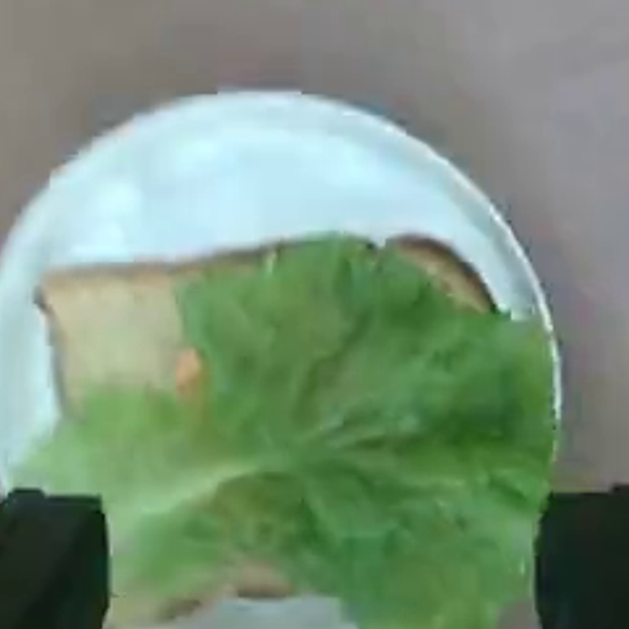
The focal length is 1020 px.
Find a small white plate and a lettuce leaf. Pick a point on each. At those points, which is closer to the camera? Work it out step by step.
Small white plate: at (203, 176), depth ≈ 32.8 cm
Lettuce leaf: at (365, 441), depth ≈ 28.7 cm
Compare the depths: 28.7 < 32.8
Closer to the camera: lettuce leaf
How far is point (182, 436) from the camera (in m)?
0.297
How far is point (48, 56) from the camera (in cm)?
33.9
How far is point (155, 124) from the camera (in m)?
0.315
